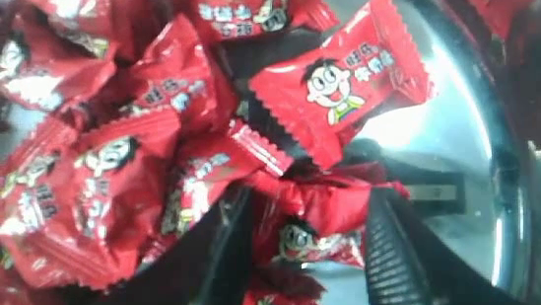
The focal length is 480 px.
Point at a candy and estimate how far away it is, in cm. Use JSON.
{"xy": [320, 93], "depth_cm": 12.7}
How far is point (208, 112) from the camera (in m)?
0.123
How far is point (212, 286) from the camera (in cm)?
7.6
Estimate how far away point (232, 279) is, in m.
0.093
